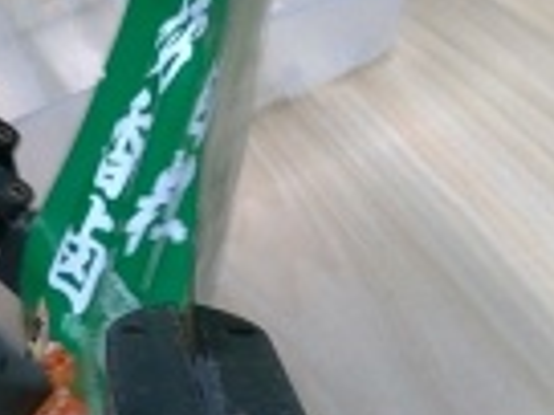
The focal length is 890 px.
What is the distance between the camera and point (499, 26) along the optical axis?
1.394ft

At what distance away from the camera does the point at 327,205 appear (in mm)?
349

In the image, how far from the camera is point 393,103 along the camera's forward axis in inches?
15.38

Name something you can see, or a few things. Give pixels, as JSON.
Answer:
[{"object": "bag", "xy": [152, 128]}]

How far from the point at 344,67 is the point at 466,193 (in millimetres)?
81

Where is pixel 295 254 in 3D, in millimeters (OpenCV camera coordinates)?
(6, 17, 332)

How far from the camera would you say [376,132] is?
37.9 centimetres

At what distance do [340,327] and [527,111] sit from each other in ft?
0.432

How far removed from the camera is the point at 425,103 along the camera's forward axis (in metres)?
0.390

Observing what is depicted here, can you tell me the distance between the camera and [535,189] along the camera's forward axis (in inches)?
13.88

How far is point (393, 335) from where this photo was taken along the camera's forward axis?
305 millimetres

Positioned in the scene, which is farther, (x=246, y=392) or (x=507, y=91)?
(x=507, y=91)

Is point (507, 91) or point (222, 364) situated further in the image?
point (507, 91)

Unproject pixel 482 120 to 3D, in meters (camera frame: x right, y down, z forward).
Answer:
(0.079, -0.033, 0.382)

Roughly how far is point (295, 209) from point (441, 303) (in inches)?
2.64

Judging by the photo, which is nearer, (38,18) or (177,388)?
(177,388)

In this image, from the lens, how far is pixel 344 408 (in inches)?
11.21

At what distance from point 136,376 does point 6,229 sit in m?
0.157
